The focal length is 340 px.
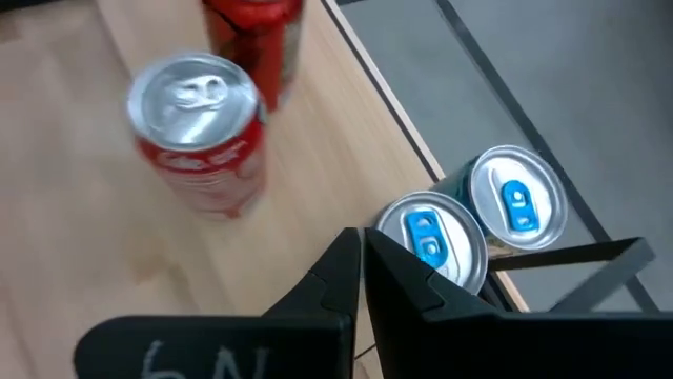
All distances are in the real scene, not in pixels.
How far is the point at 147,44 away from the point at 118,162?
10.8cm

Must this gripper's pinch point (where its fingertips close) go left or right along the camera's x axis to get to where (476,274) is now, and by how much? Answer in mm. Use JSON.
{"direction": "right", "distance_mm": 51}

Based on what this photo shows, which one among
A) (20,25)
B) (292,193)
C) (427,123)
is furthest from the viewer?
(427,123)

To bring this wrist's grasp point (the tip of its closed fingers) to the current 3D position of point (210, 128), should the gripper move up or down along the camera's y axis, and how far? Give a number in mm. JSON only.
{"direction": "up", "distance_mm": 44}

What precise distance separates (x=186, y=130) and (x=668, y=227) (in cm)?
199.8

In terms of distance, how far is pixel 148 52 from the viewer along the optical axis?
0.30 meters

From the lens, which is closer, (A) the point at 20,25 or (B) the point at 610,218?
(A) the point at 20,25

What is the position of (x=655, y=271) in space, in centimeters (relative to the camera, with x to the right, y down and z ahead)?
(131.1, 34.7, 137.8)

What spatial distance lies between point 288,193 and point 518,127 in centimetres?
148.8

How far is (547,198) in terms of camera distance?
0.545ft

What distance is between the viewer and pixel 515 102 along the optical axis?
4.998ft

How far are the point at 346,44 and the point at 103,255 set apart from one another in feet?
0.96

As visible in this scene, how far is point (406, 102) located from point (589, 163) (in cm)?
86.6

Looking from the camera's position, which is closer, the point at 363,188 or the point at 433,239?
the point at 433,239

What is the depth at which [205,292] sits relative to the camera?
0.937 feet

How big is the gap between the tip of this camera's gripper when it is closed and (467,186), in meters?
0.08

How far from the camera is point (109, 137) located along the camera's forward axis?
1.019 ft

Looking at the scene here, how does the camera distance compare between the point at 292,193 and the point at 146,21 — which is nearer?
the point at 292,193

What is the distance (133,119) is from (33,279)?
213mm

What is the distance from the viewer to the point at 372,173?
301 mm

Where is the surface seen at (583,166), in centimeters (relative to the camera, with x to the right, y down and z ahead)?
(108.5, -8.3, 147.5)

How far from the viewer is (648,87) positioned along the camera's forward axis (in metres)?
1.71

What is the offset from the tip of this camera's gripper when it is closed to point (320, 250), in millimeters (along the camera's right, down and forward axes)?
(-22, 32, 162)

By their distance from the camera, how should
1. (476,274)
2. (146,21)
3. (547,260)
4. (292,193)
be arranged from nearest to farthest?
(476,274) → (547,260) → (292,193) → (146,21)

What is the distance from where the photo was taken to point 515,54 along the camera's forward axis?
63.86 inches

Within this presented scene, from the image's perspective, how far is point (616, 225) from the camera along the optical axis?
4.619 ft

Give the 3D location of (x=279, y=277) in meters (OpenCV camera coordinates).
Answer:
(-0.042, 0.069, 0.259)
